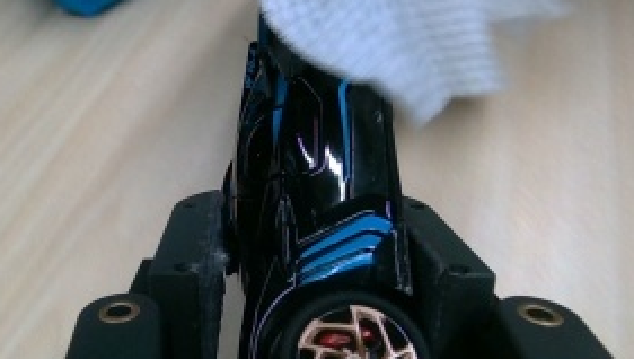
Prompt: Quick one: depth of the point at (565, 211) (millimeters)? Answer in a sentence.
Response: From where the picture was taken, the point at (565, 211) is about 160 mm away.

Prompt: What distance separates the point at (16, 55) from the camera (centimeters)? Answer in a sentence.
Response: Along the camera's viewing axis, the point at (16, 55) is 20 cm out.

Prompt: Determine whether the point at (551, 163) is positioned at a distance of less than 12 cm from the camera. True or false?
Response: False.

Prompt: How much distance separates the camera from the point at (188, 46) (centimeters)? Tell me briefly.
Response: The depth of the point at (188, 46) is 20 cm.

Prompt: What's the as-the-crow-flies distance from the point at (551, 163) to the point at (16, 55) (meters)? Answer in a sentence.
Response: A straight line from the point at (551, 163) to the point at (16, 55) would be 0.21 m long.

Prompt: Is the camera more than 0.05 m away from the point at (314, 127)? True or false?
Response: True.

